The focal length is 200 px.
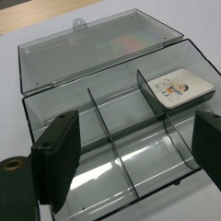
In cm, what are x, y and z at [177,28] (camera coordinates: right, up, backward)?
(10.1, 12.5, -29.6)

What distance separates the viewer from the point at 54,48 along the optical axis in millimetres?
279

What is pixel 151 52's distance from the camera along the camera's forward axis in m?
0.209

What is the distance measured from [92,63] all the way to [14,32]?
0.140 metres

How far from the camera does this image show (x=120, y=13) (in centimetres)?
30.9

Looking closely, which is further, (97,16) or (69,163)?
(97,16)

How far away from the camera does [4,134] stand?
22.0 cm

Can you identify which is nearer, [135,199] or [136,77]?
[135,199]

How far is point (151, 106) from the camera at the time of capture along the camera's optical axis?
219mm

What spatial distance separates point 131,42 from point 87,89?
102 millimetres

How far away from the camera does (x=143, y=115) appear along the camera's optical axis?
0.721 ft

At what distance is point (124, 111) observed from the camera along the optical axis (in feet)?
0.733

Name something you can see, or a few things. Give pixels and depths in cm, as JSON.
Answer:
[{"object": "small white card", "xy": [180, 87], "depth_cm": 20.8}]

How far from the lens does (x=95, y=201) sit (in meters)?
0.181

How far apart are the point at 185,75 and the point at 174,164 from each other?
3.97 inches

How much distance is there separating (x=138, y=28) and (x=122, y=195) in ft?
0.733

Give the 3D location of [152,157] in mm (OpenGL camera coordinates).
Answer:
(42, -47, -197)

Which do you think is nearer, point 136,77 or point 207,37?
point 136,77
